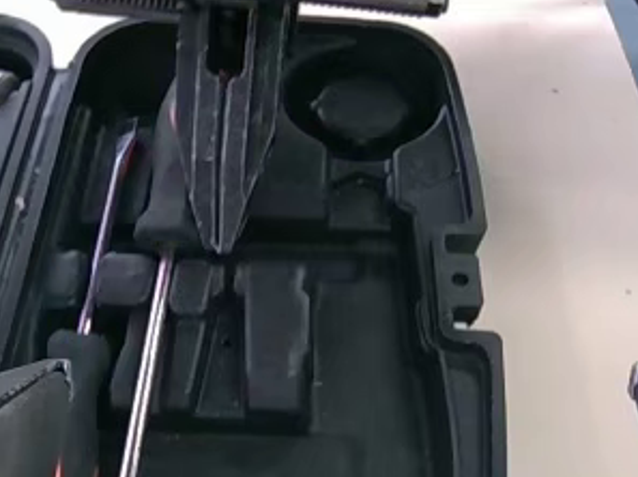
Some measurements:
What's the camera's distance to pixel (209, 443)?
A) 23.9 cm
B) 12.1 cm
A
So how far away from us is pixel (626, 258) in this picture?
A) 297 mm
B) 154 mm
A
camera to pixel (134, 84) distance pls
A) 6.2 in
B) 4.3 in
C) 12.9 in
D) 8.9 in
C
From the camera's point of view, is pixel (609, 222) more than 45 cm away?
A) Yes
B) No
B
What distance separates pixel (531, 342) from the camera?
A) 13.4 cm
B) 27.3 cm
B
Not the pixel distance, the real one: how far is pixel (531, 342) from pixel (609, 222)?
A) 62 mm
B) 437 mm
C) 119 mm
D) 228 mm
A
